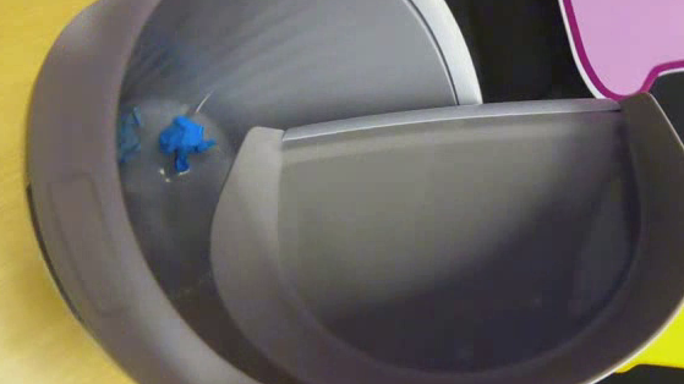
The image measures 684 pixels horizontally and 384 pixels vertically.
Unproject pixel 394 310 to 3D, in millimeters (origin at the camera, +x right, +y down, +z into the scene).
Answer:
(20, 55, 154)

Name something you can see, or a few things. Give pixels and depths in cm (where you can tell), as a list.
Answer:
- garbage bin (75,236)
- dustpan (460,261): 15.3 cm

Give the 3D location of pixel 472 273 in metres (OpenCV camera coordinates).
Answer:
(0.052, 0.038, 0.149)

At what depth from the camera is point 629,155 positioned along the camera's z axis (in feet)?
0.455

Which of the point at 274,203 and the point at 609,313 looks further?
the point at 274,203

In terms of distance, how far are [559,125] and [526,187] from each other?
3.9 centimetres

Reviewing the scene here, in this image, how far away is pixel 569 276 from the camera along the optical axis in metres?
0.132

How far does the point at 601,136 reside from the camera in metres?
0.148

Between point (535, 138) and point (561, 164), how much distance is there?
0.060ft

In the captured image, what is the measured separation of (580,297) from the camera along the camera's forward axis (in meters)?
0.126

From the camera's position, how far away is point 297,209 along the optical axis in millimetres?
192

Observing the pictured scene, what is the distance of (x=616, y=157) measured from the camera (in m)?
0.142

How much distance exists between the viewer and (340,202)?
185 mm

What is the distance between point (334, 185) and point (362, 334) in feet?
0.264

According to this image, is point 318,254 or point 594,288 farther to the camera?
point 318,254

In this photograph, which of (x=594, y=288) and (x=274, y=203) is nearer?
(x=594, y=288)

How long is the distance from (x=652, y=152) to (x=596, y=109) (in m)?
0.038

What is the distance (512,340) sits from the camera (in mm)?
130
